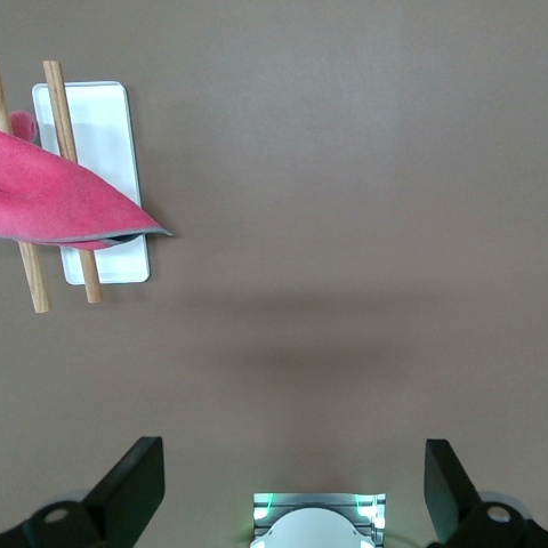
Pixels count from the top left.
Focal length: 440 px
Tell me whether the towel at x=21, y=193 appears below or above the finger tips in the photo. above
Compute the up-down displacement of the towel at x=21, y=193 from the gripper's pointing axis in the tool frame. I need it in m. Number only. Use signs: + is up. 0.119
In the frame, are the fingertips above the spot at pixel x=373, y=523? yes
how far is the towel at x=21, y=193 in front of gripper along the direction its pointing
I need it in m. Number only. 0.246
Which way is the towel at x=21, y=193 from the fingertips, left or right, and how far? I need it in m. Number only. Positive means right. -0.267
